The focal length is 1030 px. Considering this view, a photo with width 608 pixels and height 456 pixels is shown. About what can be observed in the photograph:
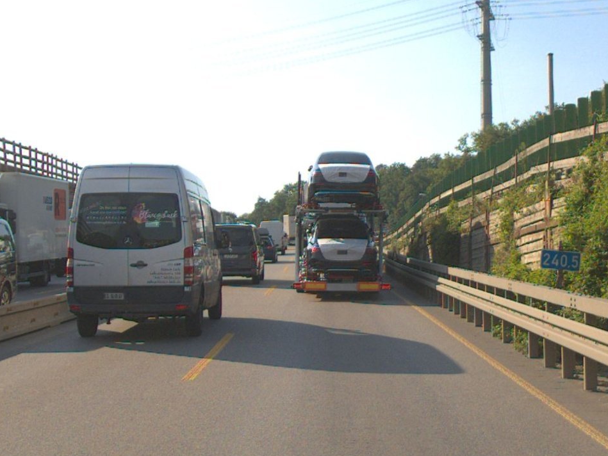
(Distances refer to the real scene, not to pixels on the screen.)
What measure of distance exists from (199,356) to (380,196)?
17349mm

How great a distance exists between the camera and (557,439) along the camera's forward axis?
7.89 m

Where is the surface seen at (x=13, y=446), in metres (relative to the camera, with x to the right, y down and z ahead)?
(-2.12, 1.52, 7.68)

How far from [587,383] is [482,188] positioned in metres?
17.5

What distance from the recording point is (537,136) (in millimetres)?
22973

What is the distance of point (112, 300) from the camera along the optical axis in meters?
15.0

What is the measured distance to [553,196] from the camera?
1801cm

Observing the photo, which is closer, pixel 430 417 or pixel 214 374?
pixel 430 417

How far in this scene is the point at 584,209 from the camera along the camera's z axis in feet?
51.4

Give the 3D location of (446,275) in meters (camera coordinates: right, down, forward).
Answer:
(3.45, 1.08, 24.81)

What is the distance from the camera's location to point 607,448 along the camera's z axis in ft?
24.7

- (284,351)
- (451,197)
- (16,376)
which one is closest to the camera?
(16,376)

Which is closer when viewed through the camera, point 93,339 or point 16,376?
point 16,376

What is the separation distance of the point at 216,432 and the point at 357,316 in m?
12.4

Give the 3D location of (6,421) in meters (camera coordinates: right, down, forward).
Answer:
(-2.51, 1.55, 8.86)

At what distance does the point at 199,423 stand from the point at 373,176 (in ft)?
57.8

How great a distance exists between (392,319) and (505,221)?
367 centimetres

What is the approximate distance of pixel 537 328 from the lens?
13149 millimetres

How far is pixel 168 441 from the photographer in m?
7.84

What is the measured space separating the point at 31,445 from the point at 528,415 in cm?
422

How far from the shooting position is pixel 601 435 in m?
8.15

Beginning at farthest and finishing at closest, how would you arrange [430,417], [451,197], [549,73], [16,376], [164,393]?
[549,73] > [451,197] > [16,376] > [164,393] > [430,417]

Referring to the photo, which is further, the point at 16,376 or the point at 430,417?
the point at 16,376
